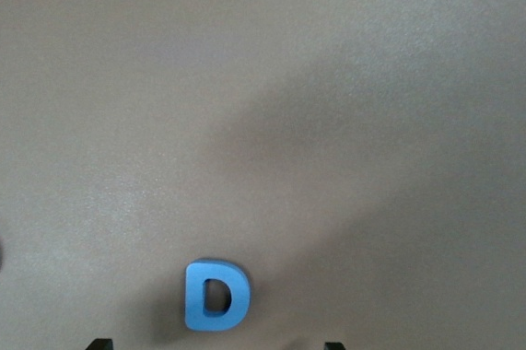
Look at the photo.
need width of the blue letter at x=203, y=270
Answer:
About 2.8 centimeters.
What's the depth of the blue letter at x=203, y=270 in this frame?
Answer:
About 15.8 centimeters.
